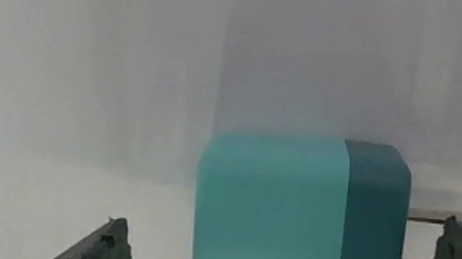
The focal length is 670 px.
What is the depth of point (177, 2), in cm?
15.6
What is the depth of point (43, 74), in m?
0.160
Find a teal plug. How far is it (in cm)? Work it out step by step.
Pixel: (302, 196)
Endpoints: (195, 226), (403, 242)
Size in pixels = √((403 - 195)² + (242 - 226)²) = 209 px
True size ≈ 4.5 cm
Distance from the camera = focal length × true size / size in pixels = 670 × 4.5 / 209 = 14.4 cm
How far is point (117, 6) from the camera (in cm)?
15.6
